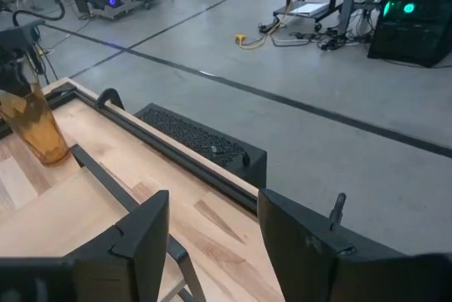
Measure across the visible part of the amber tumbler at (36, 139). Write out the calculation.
True size ≈ 16.2 cm
Edge pixels: (15, 95), (49, 165)
Apparent size = √((49 - 15)² + (165 - 95)²) = 78 px
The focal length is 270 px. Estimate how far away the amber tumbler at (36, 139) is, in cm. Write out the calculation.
Depth = focal length · true size / apparent size = 270 · 16.2 / 78 = 56.1 cm
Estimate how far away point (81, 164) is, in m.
0.340
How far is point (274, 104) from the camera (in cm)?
205.8
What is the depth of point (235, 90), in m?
2.286
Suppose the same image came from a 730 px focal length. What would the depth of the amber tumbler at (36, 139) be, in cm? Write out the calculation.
Depth = focal length · true size / apparent size = 730 · 16.2 / 78 = 151.6 cm
